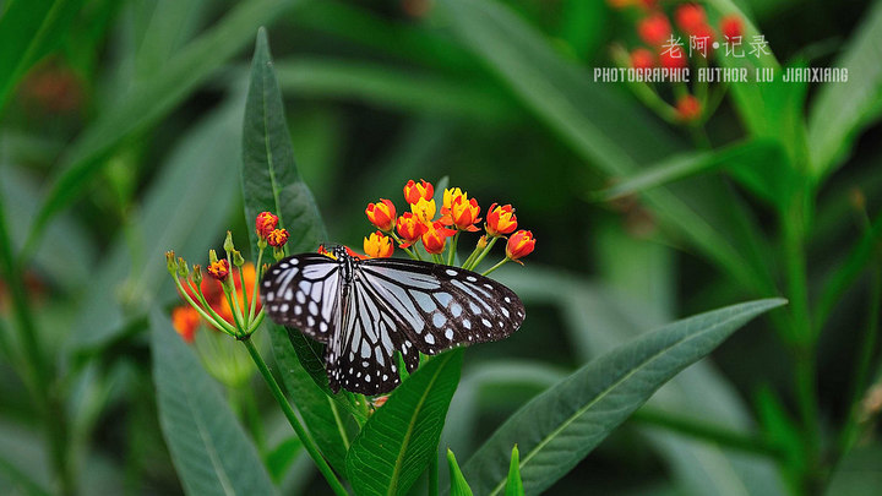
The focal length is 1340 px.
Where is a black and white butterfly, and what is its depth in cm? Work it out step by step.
Location: (384, 312)
Edges: (263, 305), (523, 317)
Size in pixels = sqrt((523 - 263)**2 + (317 - 305)**2) = 260 px
True size ~ 7.2 cm
Depth = focal length * true size / size in pixels = 1340 * 7.2 / 260 = 37.1 cm
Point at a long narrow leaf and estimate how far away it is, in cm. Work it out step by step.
Location: (273, 161)
Edges: (259, 31), (293, 251)
Size in pixels = sqrt((293 - 259)**2 + (251 - 31)**2) = 223 px
True size ~ 6.9 cm
Depth = focal length * true size / size in pixels = 1340 * 6.9 / 223 = 41.5 cm
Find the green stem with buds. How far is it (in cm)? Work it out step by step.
Location: (202, 311)
Edges: (172, 277), (234, 334)
Size in pixels = sqrt((234 - 172)**2 + (334 - 277)**2) = 84 px
True size ~ 2.3 cm
Depth = focal length * true size / size in pixels = 1340 * 2.3 / 84 = 36.7 cm
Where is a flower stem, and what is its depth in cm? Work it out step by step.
Location: (234, 294)
Edges: (227, 252), (240, 328)
Size in pixels = sqrt((240 - 227)**2 + (328 - 252)**2) = 77 px
True size ~ 2.1 cm
Depth = focal length * true size / size in pixels = 1340 * 2.1 / 77 = 36.5 cm
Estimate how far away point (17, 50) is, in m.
0.516
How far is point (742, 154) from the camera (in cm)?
52.8
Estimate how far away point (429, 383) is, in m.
0.350
